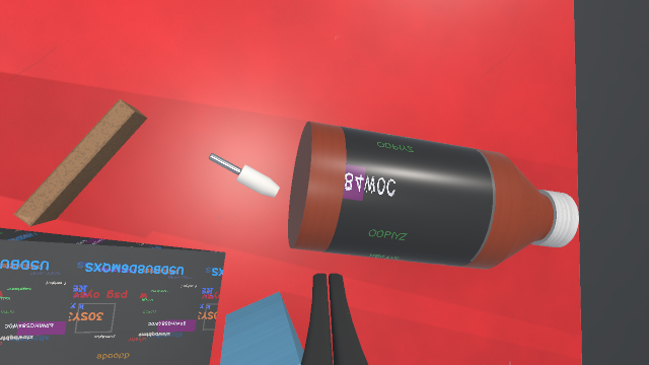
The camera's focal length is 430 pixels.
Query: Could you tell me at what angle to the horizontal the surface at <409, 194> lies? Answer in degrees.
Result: 6
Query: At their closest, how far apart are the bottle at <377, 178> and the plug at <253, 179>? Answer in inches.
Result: 0.3
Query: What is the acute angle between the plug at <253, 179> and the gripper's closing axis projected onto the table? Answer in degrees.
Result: 28
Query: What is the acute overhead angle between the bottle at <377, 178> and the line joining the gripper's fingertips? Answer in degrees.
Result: 7
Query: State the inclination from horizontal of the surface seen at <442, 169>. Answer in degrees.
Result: 31
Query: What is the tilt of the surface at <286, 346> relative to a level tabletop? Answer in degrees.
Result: 90
